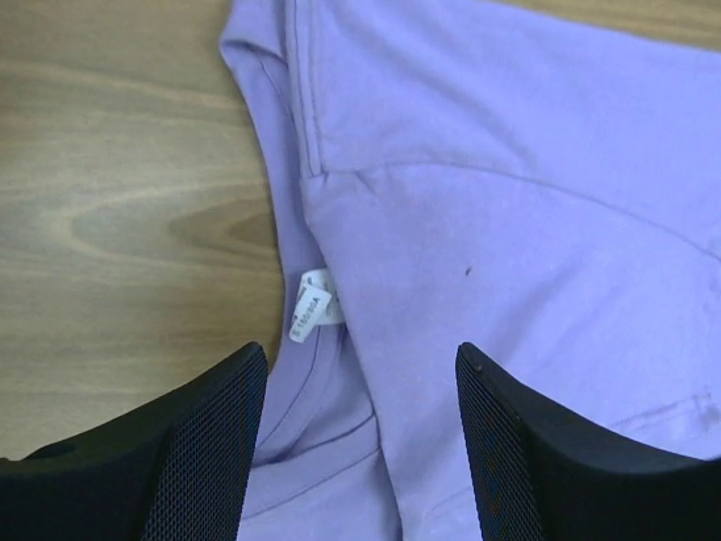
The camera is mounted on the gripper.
### what is distance of the point at (353, 196) to the camera
a) 45.4 centimeters
b) 22.4 centimeters
b) 22.4 centimeters

### Taking depth into account, what's the distance between the point at (46, 73) and the point at (308, 108)?
a) 33.8 centimeters
b) 5.0 centimeters
c) 17.9 centimeters
d) 9.5 centimeters
d) 9.5 centimeters

### Between the point at (353, 196) and the point at (207, 26), what's the distance?
a) 65.0 centimeters
b) 33.2 centimeters
c) 8.6 centimeters
d) 16.9 centimeters
c) 8.6 centimeters

### What depth does the camera see the point at (46, 73) at?
a) 11.5 centimeters
b) 19.1 centimeters
b) 19.1 centimeters

### What is the distance between the point at (382, 232) and the point at (250, 446), measured point to point?
a) 13.1 centimeters
b) 6.9 centimeters
c) 25.1 centimeters
a) 13.1 centimeters

### I'd like the distance from the camera to the point at (382, 232).
a) 22.8 centimeters
b) 11.5 centimeters
c) 45.3 centimeters
d) 89.8 centimeters
a) 22.8 centimeters

